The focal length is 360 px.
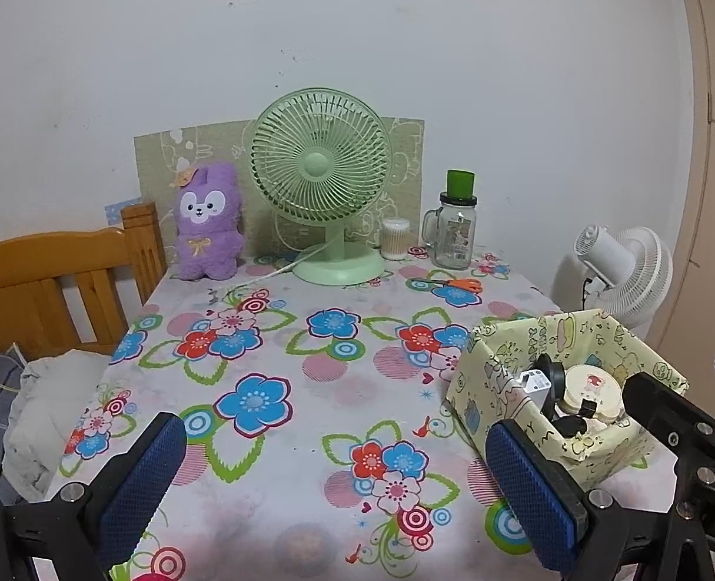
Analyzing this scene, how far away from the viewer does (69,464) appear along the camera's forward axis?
0.804 ft

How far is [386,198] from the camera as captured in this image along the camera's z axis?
0.75 m

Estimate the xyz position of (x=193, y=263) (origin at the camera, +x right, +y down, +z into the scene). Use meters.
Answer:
(-0.299, -0.053, 0.614)

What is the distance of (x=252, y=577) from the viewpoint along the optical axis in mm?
189

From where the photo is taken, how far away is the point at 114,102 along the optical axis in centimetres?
53.7

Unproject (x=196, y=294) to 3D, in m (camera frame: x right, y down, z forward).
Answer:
(-0.277, 0.005, 0.583)

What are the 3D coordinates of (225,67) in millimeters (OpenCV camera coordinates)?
(-244, -435, 569)

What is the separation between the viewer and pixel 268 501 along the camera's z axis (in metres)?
0.25

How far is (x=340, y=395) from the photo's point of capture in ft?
1.23

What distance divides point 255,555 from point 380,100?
0.74 metres

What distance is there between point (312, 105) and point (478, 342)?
1.262 ft

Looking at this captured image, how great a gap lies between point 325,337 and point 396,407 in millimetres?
153

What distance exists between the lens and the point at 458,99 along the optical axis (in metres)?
0.68

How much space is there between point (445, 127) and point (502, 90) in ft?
0.58

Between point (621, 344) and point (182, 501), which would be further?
point (621, 344)

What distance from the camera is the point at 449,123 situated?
0.70 meters

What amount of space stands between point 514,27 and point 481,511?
91.2 cm

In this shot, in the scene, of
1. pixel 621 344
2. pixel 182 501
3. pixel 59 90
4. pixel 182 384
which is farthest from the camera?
pixel 59 90

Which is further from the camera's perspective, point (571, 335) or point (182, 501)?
point (571, 335)

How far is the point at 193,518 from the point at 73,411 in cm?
32.2

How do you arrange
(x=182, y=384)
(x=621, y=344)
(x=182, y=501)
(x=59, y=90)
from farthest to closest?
(x=59, y=90) > (x=182, y=384) > (x=621, y=344) > (x=182, y=501)

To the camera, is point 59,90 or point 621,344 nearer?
point 621,344

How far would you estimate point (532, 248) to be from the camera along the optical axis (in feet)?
2.86
